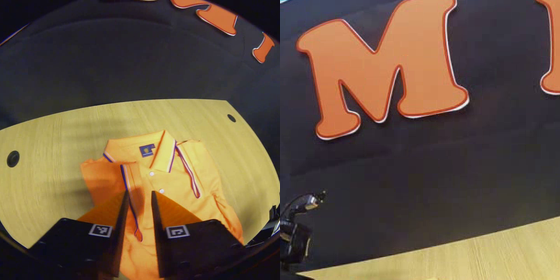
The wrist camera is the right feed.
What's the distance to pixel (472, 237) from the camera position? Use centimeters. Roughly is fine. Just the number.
75

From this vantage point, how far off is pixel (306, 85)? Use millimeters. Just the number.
656

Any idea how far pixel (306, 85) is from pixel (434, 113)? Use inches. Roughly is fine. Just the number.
13

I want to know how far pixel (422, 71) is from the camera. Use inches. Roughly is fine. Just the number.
24

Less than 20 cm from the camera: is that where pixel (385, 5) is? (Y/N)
N

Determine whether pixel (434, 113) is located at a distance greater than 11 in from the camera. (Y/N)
Y

